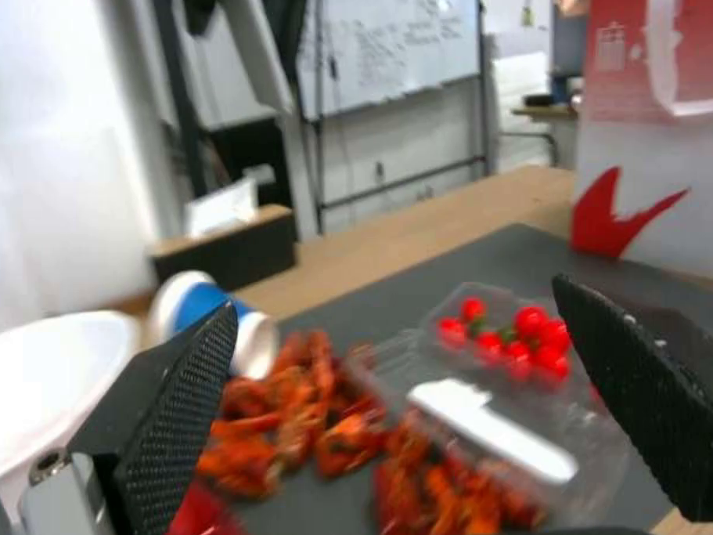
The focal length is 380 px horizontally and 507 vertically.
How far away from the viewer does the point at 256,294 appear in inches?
24.28

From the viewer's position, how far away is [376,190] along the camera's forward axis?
10.081ft

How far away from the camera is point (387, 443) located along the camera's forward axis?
0.301 metres

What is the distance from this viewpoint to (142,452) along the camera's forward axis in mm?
72

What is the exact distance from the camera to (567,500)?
240mm

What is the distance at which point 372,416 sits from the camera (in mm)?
311

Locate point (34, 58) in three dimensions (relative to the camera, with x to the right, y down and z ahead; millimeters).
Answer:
(-469, -228, 552)

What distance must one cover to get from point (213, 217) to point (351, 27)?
2175 millimetres

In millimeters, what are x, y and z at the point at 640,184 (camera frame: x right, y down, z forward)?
(351, -77, 462)

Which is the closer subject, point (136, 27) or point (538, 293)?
point (538, 293)

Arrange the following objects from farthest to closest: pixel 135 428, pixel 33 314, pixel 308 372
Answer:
pixel 33 314
pixel 308 372
pixel 135 428

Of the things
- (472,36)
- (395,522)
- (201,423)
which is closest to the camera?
(201,423)

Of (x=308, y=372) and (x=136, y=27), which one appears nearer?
(x=308, y=372)

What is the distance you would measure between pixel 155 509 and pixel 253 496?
0.245 meters

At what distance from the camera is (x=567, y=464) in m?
0.263

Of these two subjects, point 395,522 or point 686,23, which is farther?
point 686,23

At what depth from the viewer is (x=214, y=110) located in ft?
8.222

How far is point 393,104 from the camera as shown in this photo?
2.961 metres

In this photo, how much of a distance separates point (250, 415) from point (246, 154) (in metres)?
2.466

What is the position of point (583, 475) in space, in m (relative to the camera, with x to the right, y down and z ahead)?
(0.154, 0.105, 0.254)

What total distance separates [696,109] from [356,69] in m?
2.431

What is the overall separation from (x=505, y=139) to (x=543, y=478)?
6.357 ft

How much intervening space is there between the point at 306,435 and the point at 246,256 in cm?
36.8
